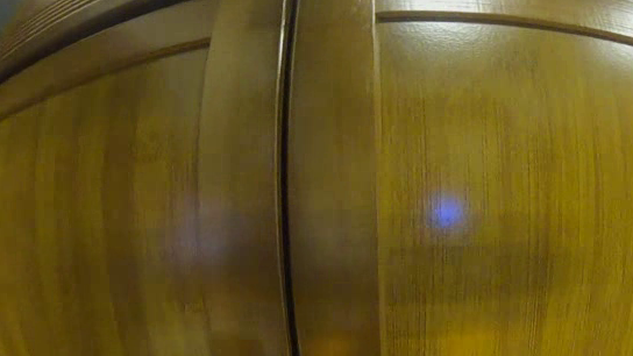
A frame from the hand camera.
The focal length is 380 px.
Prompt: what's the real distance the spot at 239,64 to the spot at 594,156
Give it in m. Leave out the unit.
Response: 0.128

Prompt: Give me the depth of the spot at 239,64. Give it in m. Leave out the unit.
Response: 0.127

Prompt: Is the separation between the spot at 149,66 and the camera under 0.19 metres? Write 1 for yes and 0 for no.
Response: 1

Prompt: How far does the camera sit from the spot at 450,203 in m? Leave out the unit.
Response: 0.111

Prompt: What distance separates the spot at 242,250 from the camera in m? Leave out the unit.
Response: 0.122

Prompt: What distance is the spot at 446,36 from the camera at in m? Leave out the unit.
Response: 0.115

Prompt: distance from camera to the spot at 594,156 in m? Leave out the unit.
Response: 0.102

